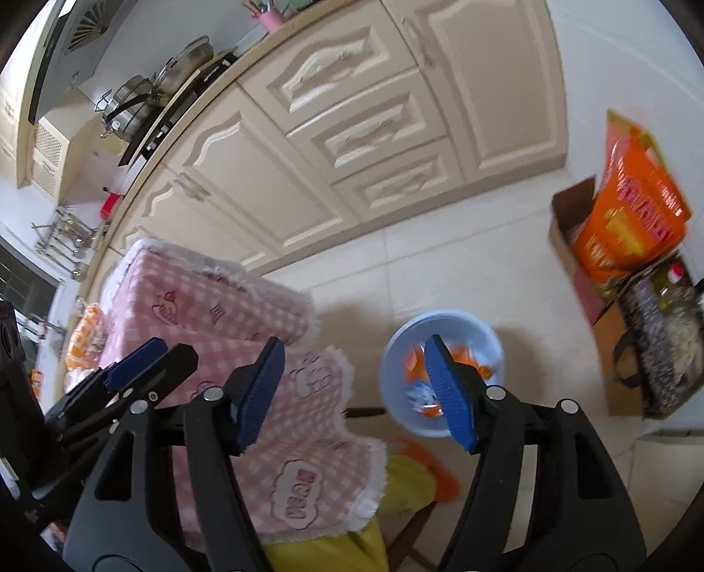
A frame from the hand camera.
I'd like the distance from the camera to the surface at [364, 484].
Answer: 0.268 metres.
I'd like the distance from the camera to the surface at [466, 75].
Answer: 0.511 metres.
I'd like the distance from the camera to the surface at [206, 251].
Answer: 1.133 metres.
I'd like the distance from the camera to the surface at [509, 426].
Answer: 0.057 metres.
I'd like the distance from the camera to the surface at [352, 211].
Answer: 0.955 metres.
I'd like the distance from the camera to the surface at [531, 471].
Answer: 0.433 metres.
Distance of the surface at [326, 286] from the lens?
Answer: 1.081 metres.
